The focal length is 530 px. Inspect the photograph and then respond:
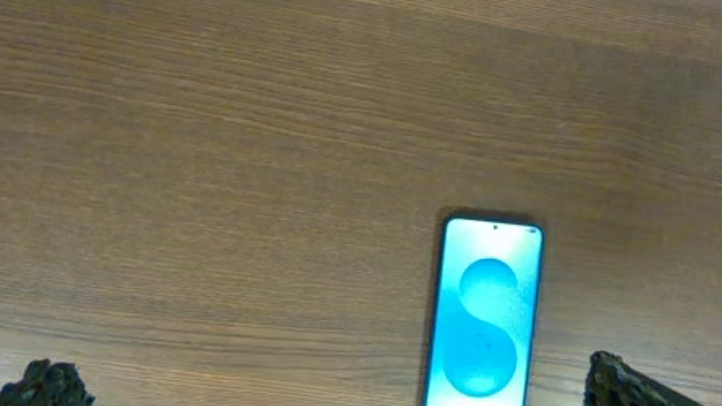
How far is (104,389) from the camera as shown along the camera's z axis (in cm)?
36.0

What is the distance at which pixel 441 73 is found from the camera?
15.39 inches

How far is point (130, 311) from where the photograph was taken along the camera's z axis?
0.362m

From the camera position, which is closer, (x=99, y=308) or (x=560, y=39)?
(x=99, y=308)

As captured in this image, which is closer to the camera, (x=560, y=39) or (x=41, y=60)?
(x=41, y=60)

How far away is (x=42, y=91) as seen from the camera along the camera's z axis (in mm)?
353

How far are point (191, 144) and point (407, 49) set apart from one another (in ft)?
0.559

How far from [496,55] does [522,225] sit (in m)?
0.128

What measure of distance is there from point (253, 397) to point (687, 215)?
35.9cm

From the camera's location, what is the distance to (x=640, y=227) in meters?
0.413

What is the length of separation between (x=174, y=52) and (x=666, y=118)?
374mm

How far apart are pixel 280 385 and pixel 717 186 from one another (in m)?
0.371

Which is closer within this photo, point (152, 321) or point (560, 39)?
point (152, 321)

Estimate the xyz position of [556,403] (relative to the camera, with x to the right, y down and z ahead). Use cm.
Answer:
(14.8, 15.3, 40.5)

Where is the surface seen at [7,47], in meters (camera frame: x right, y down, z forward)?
(-0.244, -0.107, 0.349)

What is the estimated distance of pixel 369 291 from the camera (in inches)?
15.15

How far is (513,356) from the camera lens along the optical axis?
39.0cm

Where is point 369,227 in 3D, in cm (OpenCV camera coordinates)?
(0.6, 1.8, 38.5)

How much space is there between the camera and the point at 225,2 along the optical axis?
14.54 inches

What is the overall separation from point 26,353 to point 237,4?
0.938ft

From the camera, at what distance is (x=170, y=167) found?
14.37 inches
